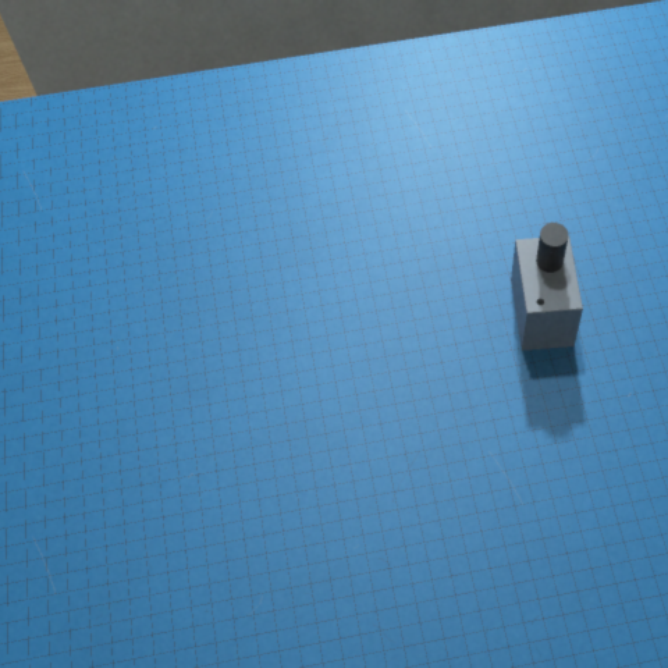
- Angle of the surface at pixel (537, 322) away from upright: 0°
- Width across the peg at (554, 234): 19 millimetres
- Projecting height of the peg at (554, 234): 32 millimetres
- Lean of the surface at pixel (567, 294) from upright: 90°
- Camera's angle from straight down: 30°
